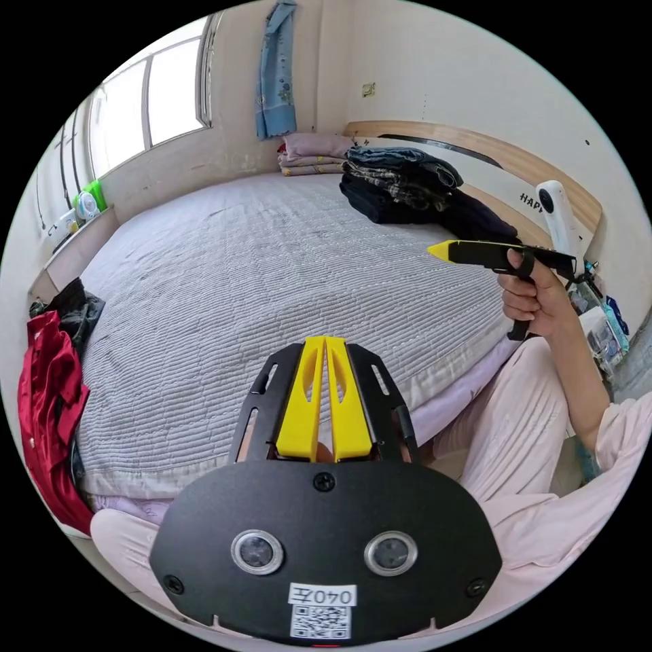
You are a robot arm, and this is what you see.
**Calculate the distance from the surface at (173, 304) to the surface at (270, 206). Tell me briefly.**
They're about 639mm apart.

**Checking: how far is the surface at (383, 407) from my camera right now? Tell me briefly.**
That's 77mm.

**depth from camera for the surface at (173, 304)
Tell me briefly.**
Somewhere near 345mm.

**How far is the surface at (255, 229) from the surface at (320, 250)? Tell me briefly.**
Looks like 279mm.

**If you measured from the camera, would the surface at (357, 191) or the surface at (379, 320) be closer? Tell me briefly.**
Looks like the surface at (379, 320).

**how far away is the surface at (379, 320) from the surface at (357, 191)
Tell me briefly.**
Best guess: 629mm.

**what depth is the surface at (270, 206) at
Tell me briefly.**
Its depth is about 731mm.

